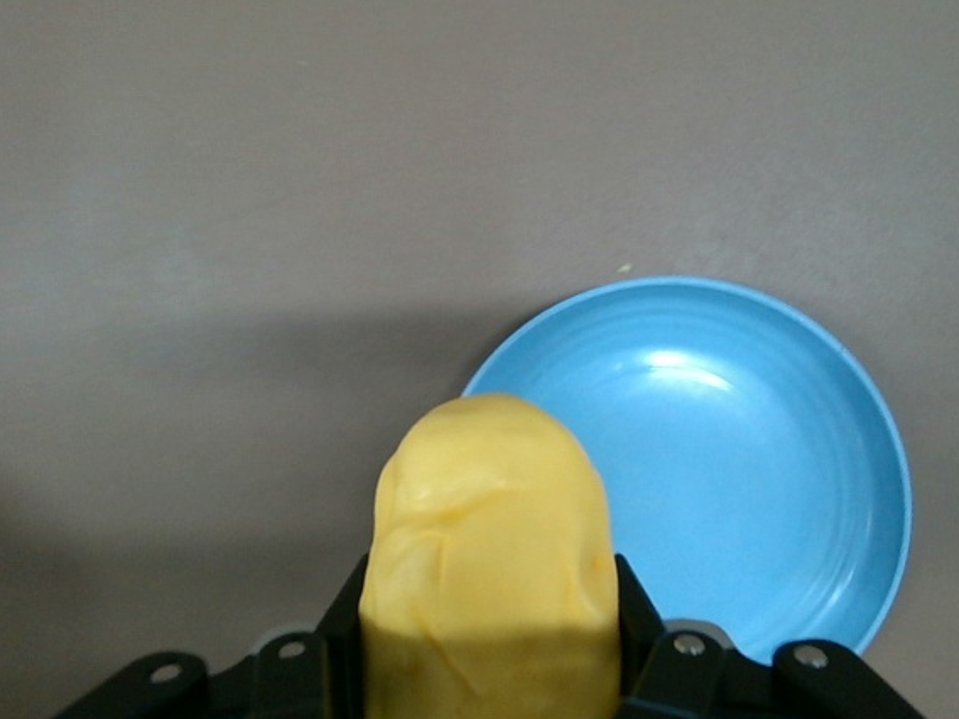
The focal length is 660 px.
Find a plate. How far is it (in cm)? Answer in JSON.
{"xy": [747, 463], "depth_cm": 28.0}
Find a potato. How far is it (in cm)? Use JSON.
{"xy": [488, 579], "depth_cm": 12.1}
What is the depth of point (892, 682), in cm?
28.7
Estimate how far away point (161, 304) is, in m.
0.30
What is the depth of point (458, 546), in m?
0.12
